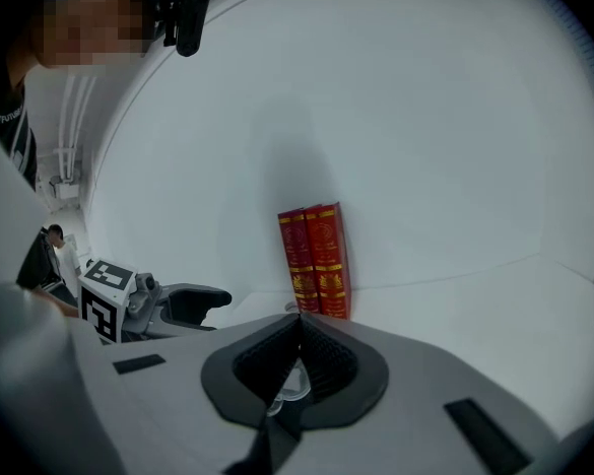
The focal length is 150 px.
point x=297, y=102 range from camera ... 341mm
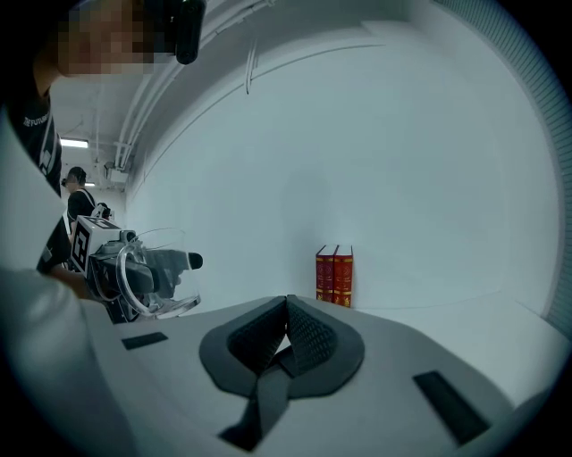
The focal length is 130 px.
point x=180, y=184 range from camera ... 962mm
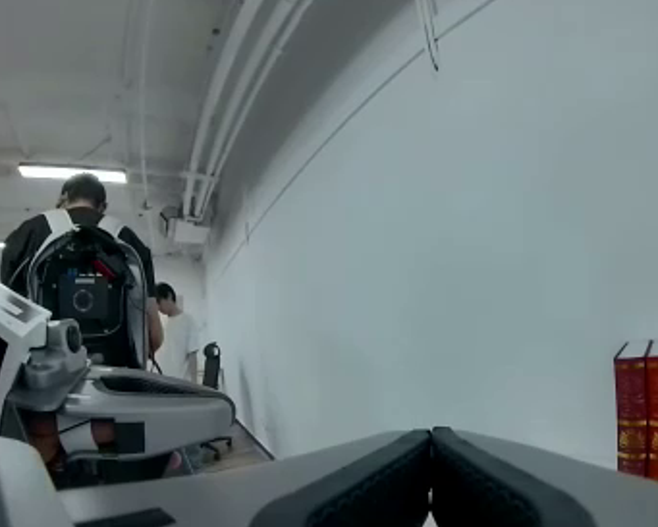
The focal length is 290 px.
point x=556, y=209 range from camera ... 516mm
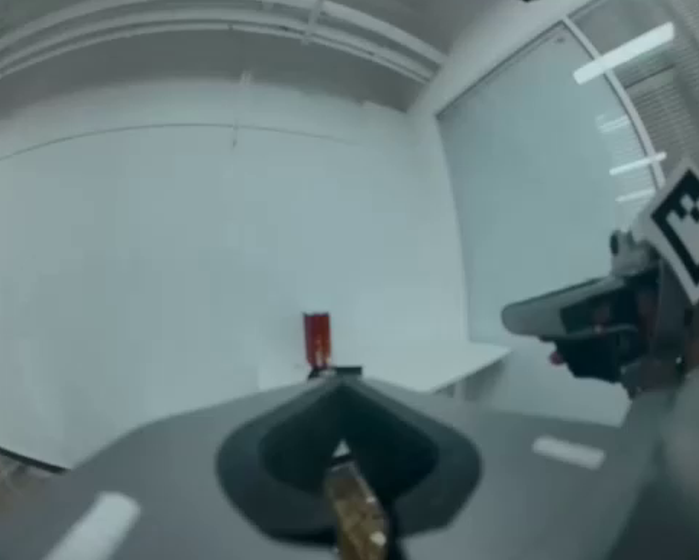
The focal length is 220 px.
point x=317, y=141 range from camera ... 1266mm
